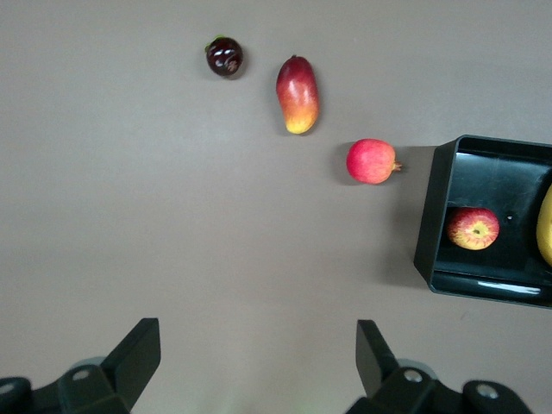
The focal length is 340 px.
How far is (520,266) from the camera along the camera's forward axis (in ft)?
1.96

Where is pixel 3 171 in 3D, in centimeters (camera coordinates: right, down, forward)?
(-52.9, -7.6, 63.8)

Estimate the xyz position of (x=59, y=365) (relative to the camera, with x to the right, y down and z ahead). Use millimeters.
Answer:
(-459, 324, 694)

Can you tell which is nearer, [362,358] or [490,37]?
[362,358]

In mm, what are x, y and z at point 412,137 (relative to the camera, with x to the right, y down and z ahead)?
(234, -128, 581)

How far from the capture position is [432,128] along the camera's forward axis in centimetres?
57.6

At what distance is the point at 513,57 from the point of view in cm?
55.2

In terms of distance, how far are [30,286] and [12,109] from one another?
34.6 centimetres

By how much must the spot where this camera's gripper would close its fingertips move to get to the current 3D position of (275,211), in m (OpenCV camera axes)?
(0.004, -0.060, 0.450)

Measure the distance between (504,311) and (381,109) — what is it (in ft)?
1.43

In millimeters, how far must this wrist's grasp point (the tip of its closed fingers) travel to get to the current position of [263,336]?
522

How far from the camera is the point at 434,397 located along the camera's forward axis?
98mm

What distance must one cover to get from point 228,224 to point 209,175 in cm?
9.8

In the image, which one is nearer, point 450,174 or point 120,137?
point 450,174

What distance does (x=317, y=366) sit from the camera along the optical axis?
654 mm

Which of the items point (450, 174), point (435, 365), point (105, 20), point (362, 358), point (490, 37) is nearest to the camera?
point (362, 358)

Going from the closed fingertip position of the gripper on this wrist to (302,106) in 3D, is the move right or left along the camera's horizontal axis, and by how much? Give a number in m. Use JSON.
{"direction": "right", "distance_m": 0.048}

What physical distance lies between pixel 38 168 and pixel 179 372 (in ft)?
1.59

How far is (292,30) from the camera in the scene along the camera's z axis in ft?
1.87

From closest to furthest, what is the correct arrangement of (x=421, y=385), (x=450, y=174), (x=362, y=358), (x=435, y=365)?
(x=421, y=385)
(x=362, y=358)
(x=450, y=174)
(x=435, y=365)

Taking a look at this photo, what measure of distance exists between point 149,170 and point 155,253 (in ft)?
0.52

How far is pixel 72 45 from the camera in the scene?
597 mm

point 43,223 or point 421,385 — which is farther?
point 43,223

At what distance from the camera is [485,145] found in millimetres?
525

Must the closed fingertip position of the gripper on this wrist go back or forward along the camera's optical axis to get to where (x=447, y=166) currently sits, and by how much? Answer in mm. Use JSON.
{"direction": "forward", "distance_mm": 346}

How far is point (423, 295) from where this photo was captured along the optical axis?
61.9 cm

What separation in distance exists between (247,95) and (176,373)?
566 mm
